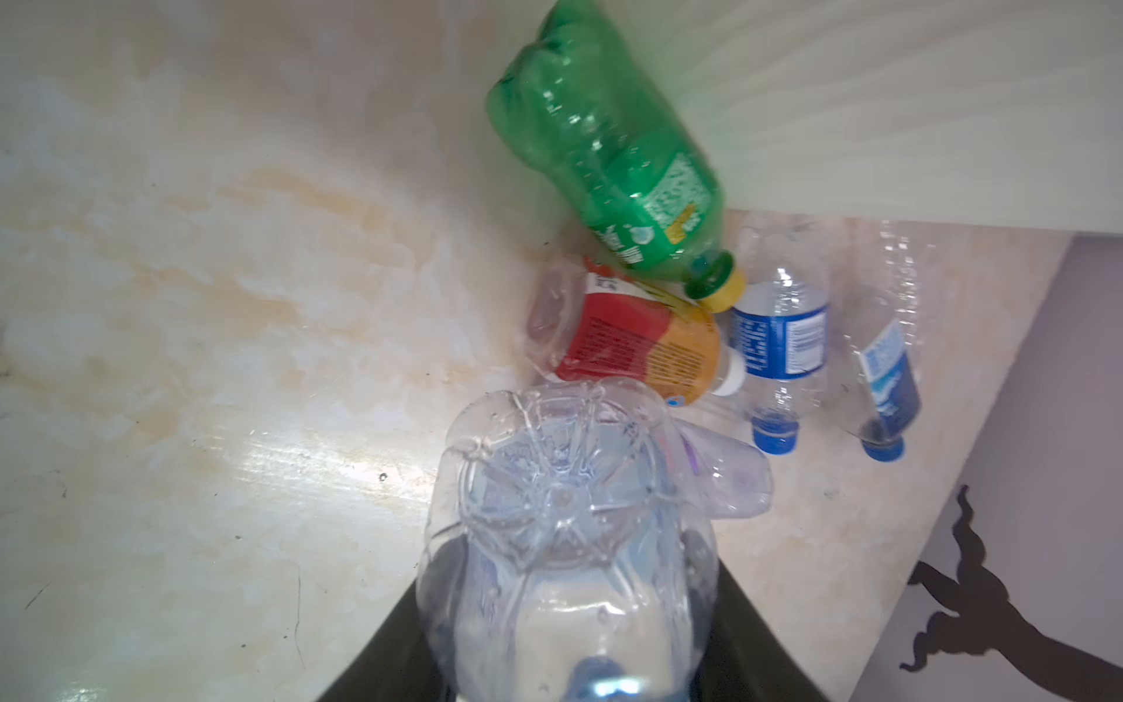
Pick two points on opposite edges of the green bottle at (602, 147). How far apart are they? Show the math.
Actual size ≈ 15.4 cm
Endpoints: (531, 44), (716, 311)
Size in pixels = √((716 − 531)² + (311 − 44)²) = 325 px
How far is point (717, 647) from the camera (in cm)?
6.9
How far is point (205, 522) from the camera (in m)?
0.181
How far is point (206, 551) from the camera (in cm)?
18.4
